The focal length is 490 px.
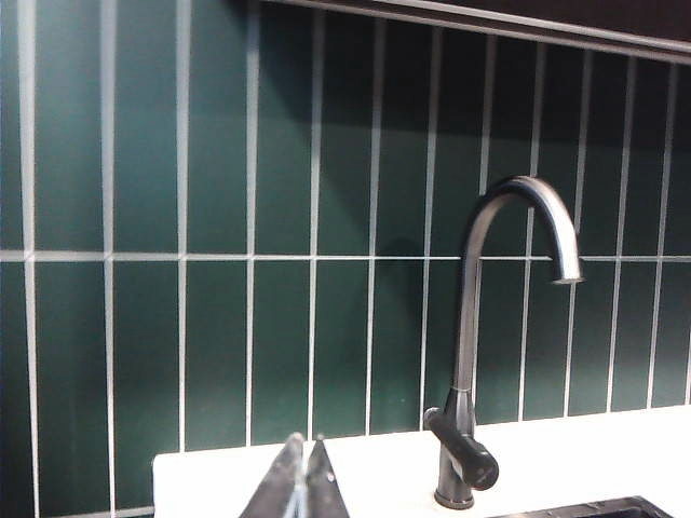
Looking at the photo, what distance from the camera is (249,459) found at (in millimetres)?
603

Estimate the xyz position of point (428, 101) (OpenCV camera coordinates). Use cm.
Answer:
(9.4, -20.3, 63.0)

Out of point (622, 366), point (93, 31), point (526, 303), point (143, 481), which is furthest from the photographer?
point (622, 366)

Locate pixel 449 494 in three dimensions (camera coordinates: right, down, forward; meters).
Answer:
(0.114, 0.283, 0.594)

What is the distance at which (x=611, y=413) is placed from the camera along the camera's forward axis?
0.755 metres

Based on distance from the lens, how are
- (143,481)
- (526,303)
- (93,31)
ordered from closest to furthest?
(93,31)
(143,481)
(526,303)

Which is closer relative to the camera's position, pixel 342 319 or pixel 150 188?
pixel 150 188

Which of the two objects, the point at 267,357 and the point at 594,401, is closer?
the point at 267,357

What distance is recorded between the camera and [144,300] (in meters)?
0.561

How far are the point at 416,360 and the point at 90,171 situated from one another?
455mm

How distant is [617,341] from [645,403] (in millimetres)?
119

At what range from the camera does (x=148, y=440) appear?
1.891 ft

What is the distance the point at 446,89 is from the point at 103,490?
25.18 inches

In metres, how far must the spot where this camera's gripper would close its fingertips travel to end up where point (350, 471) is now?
0.590

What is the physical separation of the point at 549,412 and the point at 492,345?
14.3 cm

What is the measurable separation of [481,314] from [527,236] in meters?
0.128

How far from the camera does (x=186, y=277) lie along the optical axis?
57.1 centimetres

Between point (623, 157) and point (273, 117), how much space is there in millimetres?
507

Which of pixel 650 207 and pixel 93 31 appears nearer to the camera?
pixel 93 31

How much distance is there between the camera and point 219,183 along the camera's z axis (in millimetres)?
571

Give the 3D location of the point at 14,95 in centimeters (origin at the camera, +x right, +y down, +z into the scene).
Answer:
(-35.2, -17.1, 50.7)

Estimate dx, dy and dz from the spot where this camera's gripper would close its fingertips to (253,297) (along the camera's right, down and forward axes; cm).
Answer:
(-11.4, 0.7, 49.9)

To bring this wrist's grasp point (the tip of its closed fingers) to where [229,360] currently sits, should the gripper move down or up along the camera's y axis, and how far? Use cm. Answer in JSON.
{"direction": "down", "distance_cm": 8.4}

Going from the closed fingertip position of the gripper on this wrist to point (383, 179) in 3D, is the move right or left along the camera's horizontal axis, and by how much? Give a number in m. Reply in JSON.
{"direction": "right", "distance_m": 0.046}

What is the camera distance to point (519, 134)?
2.198ft

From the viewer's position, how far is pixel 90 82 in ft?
1.721

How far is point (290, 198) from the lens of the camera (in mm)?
595
